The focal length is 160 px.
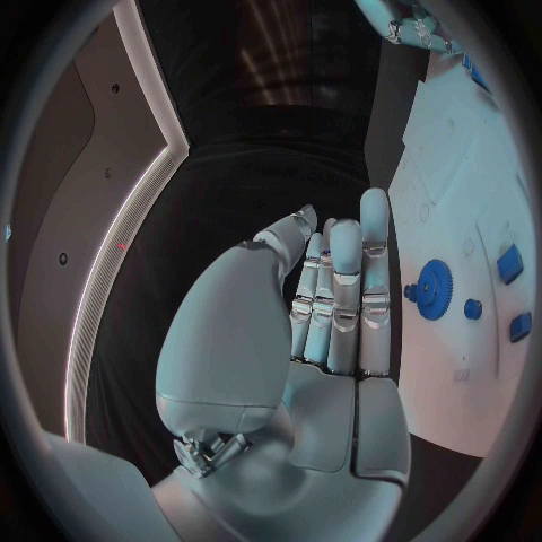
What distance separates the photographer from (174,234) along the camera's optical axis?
35.63 inches

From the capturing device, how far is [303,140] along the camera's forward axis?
3.433 feet

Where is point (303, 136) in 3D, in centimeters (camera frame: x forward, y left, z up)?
(102.7, -24.1, 86.9)

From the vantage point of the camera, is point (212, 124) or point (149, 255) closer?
point (149, 255)

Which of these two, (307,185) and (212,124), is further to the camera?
(212,124)

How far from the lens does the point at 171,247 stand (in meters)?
0.869

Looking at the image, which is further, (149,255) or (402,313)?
(149,255)

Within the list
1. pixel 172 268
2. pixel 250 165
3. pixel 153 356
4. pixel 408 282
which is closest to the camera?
pixel 408 282

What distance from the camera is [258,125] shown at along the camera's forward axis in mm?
1051

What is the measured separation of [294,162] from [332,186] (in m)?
0.314

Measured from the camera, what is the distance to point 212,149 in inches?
47.37

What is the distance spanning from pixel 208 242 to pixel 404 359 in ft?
2.985

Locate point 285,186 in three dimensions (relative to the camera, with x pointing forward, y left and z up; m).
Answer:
(0.885, -0.075, 0.421)

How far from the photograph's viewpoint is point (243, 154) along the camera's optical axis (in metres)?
1.082

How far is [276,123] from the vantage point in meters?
1.005

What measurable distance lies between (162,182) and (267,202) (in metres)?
1.099

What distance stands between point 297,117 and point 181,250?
3.655 ft

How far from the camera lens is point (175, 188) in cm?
110.0

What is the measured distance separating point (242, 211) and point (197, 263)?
0.351 meters

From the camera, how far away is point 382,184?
33.5 cm

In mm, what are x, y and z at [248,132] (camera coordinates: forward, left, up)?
(1113, 205, 969)

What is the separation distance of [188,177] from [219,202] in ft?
1.699

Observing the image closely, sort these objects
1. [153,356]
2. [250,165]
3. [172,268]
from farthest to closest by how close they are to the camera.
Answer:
[250,165] > [172,268] > [153,356]
